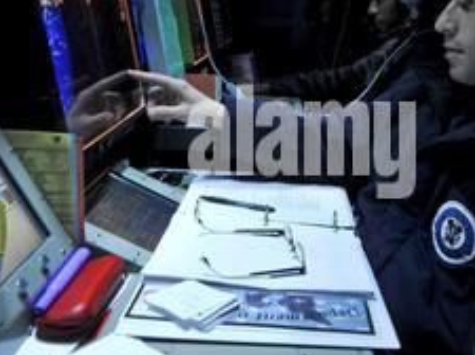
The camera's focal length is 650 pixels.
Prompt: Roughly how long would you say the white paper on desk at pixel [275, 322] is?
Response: About 27.9 cm

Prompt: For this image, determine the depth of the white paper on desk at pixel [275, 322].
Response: About 66.4 cm

